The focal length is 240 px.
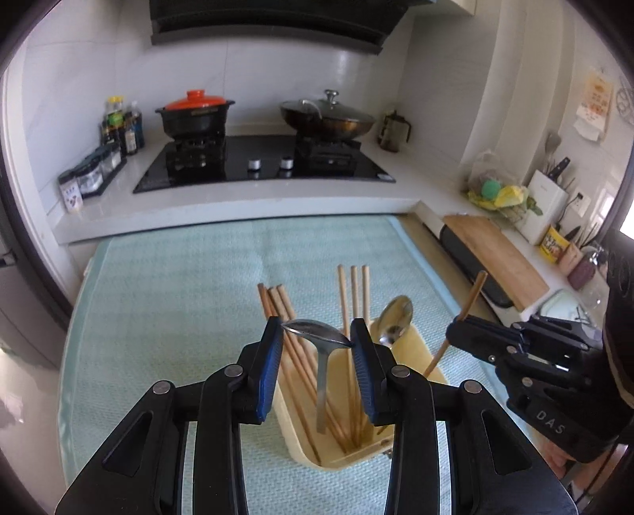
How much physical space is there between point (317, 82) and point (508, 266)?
0.946 meters

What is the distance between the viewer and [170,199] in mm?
473

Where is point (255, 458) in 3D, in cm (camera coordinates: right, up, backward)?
(-7.1, -23.7, -21.8)

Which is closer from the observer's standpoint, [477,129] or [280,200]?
[280,200]

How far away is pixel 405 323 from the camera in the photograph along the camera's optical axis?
0.781 ft

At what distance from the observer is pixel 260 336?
348mm

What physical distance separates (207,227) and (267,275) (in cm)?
18.9

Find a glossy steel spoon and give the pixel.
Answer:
(317, 334)

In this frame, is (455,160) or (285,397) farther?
(455,160)

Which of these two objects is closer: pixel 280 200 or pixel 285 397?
pixel 285 397

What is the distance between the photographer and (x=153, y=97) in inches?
24.80

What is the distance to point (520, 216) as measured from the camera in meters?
0.636

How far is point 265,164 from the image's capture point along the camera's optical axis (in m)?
0.638

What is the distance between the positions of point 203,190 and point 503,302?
710mm

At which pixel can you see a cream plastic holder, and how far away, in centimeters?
(400, 344), 25.1 centimeters

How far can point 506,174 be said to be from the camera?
24.27 inches

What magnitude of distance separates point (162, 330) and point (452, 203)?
812 mm

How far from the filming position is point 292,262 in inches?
18.43

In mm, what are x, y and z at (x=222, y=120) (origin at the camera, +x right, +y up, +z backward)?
(-275, 421, -603)
